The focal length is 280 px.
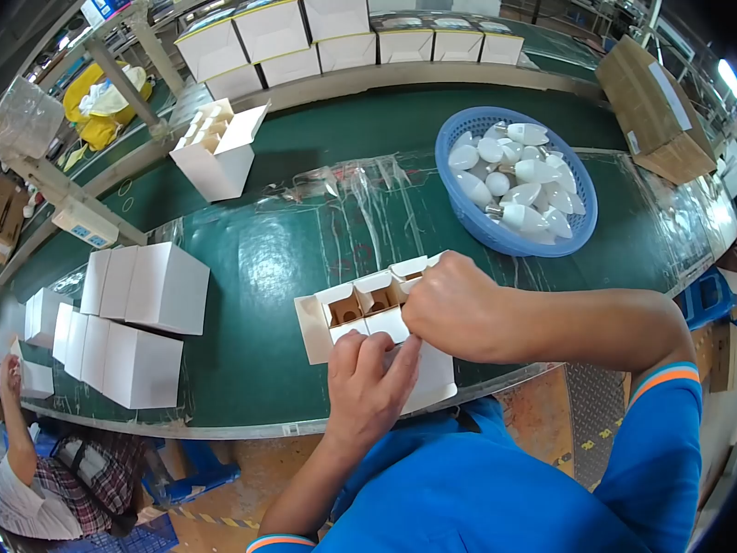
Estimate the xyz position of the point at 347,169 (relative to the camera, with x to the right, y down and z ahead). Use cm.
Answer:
(-3.6, -19.1, 48.0)

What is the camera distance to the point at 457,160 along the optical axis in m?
0.387

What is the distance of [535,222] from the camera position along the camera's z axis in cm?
35.7

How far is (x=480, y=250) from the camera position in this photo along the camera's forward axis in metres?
0.430

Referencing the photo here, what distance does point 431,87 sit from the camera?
23.80 inches

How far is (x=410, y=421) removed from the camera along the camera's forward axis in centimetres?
37.7

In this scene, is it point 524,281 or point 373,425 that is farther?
point 524,281

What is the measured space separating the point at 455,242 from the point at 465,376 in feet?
0.678

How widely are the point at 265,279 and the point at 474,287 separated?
32.0 cm

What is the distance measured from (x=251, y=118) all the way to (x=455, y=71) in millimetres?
518

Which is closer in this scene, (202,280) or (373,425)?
(373,425)

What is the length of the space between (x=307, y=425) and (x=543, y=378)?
1.147 m

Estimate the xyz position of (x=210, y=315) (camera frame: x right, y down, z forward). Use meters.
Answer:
(-0.257, 0.064, 0.407)

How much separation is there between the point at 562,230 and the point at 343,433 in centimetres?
40.4

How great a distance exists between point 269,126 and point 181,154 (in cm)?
27.5

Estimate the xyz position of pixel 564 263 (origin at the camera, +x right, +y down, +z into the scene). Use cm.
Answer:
(35.7, -2.6, 42.2)

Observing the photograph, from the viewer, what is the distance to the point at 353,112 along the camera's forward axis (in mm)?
620

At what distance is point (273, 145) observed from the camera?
58.9 cm

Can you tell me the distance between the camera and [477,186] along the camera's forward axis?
0.365 m

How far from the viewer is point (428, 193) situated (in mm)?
464
